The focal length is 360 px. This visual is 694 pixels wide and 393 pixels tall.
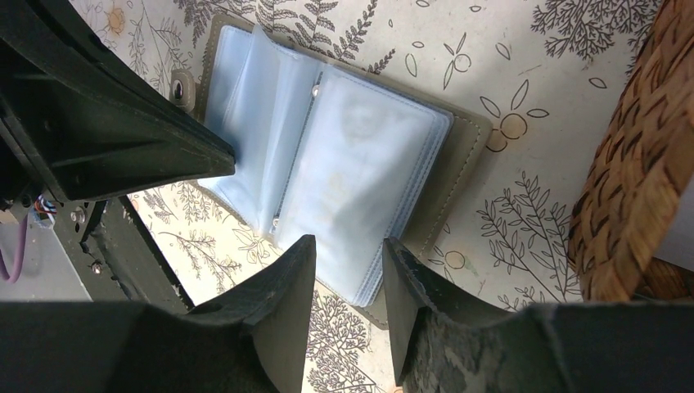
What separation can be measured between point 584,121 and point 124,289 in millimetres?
341

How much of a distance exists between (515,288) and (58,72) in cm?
19.7

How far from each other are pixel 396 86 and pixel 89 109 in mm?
135

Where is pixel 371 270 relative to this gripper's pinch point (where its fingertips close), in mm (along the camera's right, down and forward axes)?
(11, 13, 10)

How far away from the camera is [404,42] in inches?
5.77

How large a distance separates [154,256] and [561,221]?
0.888 ft

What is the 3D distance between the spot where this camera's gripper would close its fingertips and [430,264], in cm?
3.9

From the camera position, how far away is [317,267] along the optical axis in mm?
175

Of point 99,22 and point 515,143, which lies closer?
point 515,143

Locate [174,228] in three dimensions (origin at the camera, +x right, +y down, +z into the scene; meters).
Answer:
(-0.125, 0.019, 0.251)

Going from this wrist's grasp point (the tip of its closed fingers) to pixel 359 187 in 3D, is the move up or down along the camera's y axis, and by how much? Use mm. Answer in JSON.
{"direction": "up", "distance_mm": 24}

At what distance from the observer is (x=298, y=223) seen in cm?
17.8

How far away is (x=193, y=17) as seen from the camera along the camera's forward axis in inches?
8.18

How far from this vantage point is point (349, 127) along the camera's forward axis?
15.4 cm

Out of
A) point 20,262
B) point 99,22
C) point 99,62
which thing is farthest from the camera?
point 20,262

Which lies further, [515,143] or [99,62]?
[99,62]

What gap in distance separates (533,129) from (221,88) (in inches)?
6.21

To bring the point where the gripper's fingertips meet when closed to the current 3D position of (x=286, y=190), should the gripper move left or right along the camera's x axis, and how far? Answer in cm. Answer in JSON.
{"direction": "left", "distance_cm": 3.2}

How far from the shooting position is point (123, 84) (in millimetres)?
158

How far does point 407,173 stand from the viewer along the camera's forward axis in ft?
0.469

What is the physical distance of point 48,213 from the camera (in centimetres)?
34.9

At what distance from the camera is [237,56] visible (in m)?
0.184

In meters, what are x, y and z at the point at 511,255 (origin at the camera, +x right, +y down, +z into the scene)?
(0.063, 0.021, 0.139)

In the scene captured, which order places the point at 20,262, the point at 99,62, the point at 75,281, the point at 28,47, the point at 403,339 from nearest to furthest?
the point at 403,339 → the point at 28,47 → the point at 99,62 → the point at 75,281 → the point at 20,262

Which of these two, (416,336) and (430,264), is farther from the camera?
(430,264)

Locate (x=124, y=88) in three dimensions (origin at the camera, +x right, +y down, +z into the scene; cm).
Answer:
(-10.1, -5.0, 15.7)

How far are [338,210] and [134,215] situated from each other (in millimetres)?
201
